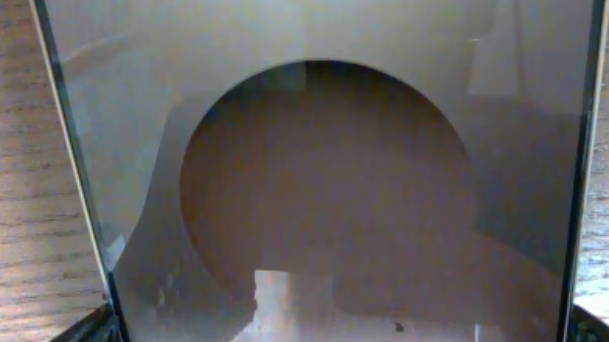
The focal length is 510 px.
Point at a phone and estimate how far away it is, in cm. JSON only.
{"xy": [323, 34], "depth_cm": 6.9}
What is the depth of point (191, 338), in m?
0.086
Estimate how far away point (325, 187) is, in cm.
7.8
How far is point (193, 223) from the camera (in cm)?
7.9
